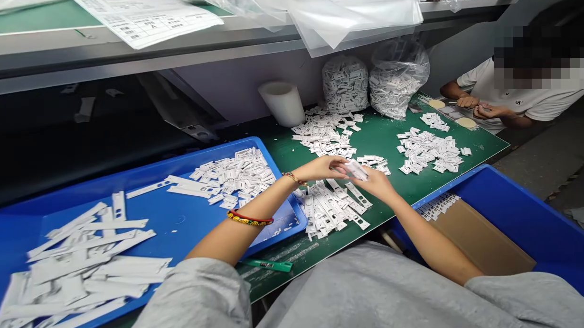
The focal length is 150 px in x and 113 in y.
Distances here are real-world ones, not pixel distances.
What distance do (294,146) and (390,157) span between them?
34.1 centimetres

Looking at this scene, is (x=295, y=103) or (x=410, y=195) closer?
(x=410, y=195)

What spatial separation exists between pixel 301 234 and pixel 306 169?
24.9cm

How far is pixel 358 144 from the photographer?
50.5 cm

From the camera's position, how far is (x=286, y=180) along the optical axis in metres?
0.287

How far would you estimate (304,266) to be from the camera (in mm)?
372

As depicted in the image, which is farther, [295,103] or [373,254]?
[295,103]

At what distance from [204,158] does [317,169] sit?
452 millimetres

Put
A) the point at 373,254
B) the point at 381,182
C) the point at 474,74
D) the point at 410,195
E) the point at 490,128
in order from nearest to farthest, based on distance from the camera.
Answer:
the point at 381,182 → the point at 373,254 → the point at 410,195 → the point at 474,74 → the point at 490,128

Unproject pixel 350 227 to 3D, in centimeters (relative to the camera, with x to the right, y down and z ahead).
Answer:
(14.4, 21.9, 37.6)

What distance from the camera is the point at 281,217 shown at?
442 mm

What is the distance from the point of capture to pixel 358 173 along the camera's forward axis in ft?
1.053

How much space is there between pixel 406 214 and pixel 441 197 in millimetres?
549

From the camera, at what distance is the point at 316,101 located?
2.215ft

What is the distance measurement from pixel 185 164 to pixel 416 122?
2.731ft

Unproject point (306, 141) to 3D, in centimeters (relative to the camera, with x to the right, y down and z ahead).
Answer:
(5.0, -10.6, 56.2)

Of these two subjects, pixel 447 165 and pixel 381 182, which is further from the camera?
pixel 447 165

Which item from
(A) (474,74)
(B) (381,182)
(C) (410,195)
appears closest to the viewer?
(B) (381,182)

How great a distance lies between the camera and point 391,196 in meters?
0.273

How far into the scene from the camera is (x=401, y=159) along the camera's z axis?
44.2cm

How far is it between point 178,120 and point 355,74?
1.636ft

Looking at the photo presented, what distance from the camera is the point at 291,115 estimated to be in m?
0.578

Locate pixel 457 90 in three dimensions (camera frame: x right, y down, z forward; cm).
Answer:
(83.8, -52.3, 57.7)
